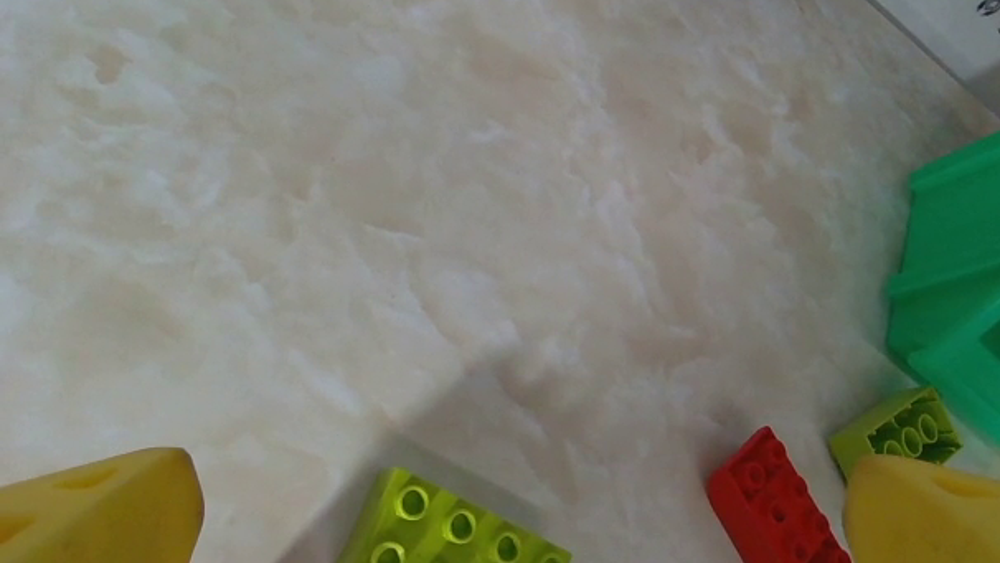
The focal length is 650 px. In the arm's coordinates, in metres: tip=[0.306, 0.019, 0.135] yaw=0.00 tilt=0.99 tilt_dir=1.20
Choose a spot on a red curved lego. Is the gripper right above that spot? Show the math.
Red curved lego: at (771, 519)
Spot straight below the gripper: (319, 515)
Error right in the picture: about 0.160 m
Error up in the picture: about 0.003 m
Picture right, in the arm's axes = (cos(yaw), sin(yaw)) = (cos(0.00), sin(0.00)) = (1.000, 0.000)
Picture up, in the arm's axes = (-sin(yaw), cos(yaw)) = (0.000, 1.000)
Move = error right * picture right + error up * picture up = 0.160 * (1.000, 0.000) + 0.003 * (0.000, 1.000) = (0.160, 0.003) m
Goal = tip + move = (0.306, 0.019) + (0.160, 0.003) = (0.466, 0.022) m
Distance to move = sqrt(0.160^2 + 0.003^2) = 0.160 m
Lined up (within 0.02 m)? 0.160 >= 0.02, so no
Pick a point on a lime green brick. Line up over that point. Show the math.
Lime green brick: at (431, 548)
Spot straight below the gripper: (319, 515)
Error right in the picture: about 0.027 m
Error up in the picture: about -0.008 m
Picture right, in the arm's axes = (cos(yaw), sin(yaw)) = (cos(0.00), sin(0.00)) = (1.000, 0.000)
Picture up, in the arm's axes = (-sin(yaw), cos(yaw)) = (0.000, 1.000)
Move = error right * picture right + error up * picture up = 0.027 * (1.000, 0.000) + (-0.008) * (0.000, 1.000) = (0.027, -0.008) m
Goal = tip + move = (0.306, 0.019) + (0.027, -0.008) = (0.333, 0.011) m
Distance to move = sqrt(0.027^2 + (-0.008)^2) = 0.028 m
Lined up to begin with (within 0.02 m)? 0.028 >= 0.02, so no
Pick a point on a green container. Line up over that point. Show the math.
Green container: at (974, 291)
Spot straight below the gripper: (319, 515)
Error right in the picture: about 0.280 m
Error up in the picture: about 0.105 m
Picture right, in the arm's axes = (cos(yaw), sin(yaw)) = (cos(0.00), sin(0.00)) = (1.000, 0.000)
Picture up, in the arm's axes = (-sin(yaw), cos(yaw)) = (0.000, 1.000)
Move = error right * picture right + error up * picture up = 0.280 * (1.000, 0.000) + 0.105 * (0.000, 1.000) = (0.280, 0.105) m
Goal = tip + move = (0.306, 0.019) + (0.280, 0.105) = (0.586, 0.124) m
Distance to move = sqrt(0.280^2 + 0.105^2) = 0.299 m
Lined up to begin with (within 0.02 m)? 0.299 >= 0.02, so no
